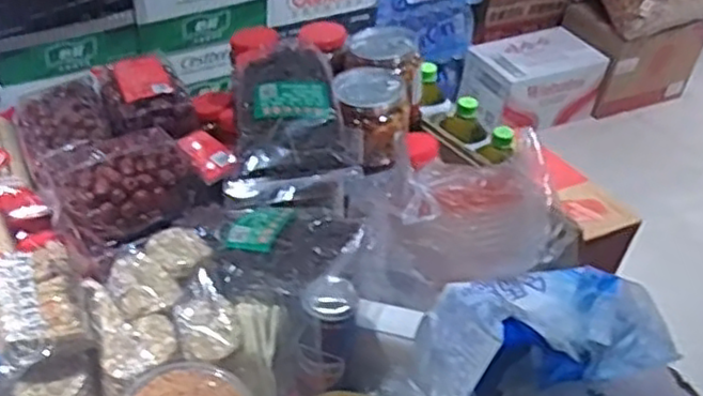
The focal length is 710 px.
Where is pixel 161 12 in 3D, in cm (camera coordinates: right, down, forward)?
(-51.1, -49.8, 185.9)

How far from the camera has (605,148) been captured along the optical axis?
258.4 centimetres

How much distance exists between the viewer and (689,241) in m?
2.429

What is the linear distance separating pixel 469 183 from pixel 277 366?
0.966 ft

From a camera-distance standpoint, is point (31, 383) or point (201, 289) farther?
point (201, 289)

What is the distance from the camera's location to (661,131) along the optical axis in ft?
8.650

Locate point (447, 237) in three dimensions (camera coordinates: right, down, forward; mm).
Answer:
(101, 44, 820)

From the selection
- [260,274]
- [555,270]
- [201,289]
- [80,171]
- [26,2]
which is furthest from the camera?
[26,2]

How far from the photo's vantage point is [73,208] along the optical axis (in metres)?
0.764

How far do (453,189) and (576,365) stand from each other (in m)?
0.218

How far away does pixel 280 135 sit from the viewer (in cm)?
82.0

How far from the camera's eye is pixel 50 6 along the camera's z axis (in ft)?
5.479

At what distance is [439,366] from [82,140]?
1.668ft

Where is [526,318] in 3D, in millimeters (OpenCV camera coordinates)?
(172, 123, 765)

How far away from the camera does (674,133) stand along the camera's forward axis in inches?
104.21

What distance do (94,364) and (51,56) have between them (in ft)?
4.656

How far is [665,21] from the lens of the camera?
239.7 cm

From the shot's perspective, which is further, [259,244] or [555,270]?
[555,270]

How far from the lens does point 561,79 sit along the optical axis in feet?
8.134

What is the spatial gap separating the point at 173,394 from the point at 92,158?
0.363 meters

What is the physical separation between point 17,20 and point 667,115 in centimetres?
214.5

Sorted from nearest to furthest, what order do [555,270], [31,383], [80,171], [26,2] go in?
1. [31,383]
2. [80,171]
3. [555,270]
4. [26,2]
